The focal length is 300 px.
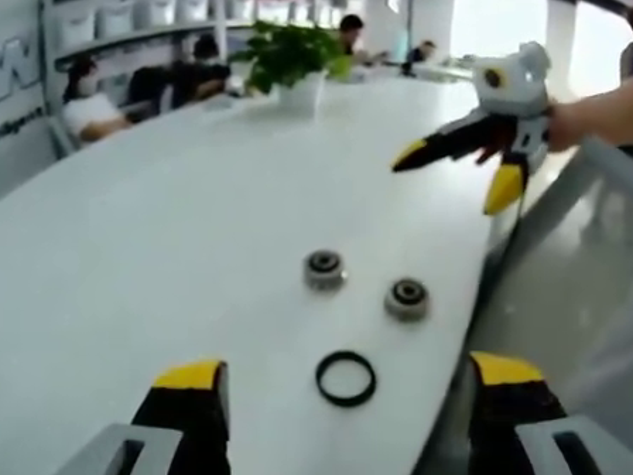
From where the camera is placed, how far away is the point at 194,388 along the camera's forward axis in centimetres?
8.6

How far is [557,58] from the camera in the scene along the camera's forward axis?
10.176 feet

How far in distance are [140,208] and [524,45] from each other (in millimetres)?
566

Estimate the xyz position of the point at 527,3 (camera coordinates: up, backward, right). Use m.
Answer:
(3.921, -2.902, 3.456)

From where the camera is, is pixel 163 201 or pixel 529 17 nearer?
pixel 163 201

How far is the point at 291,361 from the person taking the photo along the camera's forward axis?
229 millimetres

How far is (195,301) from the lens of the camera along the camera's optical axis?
280mm

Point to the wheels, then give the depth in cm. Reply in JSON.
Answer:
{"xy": [324, 269], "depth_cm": 29.0}

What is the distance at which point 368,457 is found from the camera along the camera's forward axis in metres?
0.161

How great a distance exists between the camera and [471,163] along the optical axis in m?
0.541

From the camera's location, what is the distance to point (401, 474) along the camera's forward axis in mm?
148

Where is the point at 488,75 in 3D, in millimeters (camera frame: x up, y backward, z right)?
(158, -227, 166)

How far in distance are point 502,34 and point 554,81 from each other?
120.3 cm

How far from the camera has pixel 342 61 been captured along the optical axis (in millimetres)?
785

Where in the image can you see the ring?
(345, 378)

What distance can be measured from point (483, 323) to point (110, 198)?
624 mm

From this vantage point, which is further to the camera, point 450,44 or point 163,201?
point 450,44

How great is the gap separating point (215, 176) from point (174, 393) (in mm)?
485
